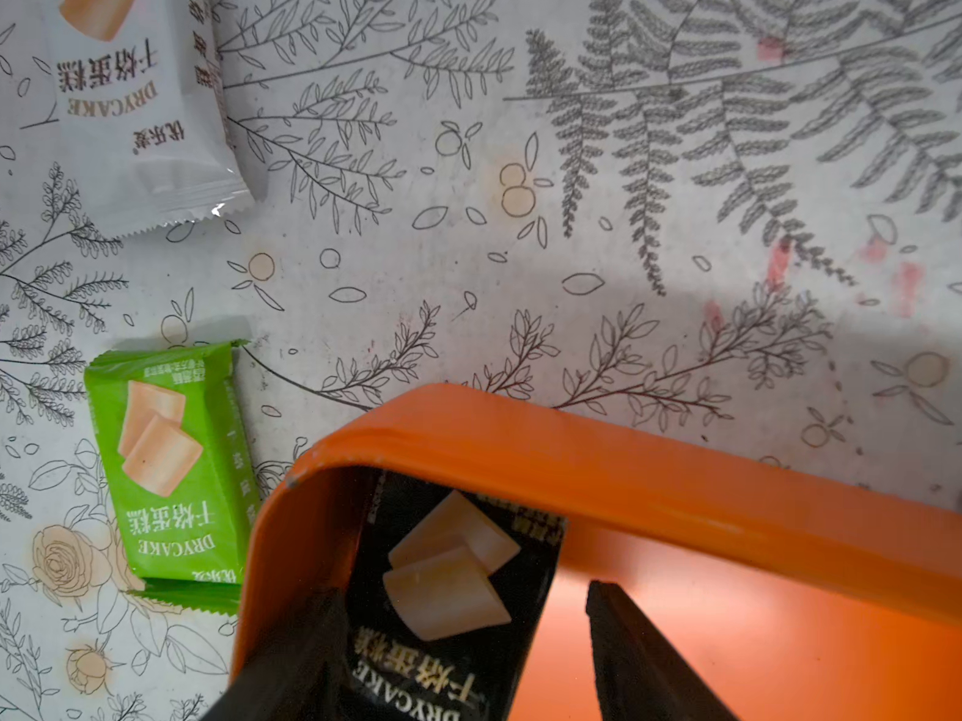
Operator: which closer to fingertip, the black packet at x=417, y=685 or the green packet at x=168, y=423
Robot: black packet
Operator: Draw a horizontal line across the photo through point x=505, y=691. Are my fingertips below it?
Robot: no
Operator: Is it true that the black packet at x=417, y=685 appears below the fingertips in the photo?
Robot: yes
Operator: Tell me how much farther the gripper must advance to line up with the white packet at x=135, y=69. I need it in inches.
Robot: 2.8
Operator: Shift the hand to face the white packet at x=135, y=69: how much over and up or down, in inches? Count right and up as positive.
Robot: [-3.4, +4.1]
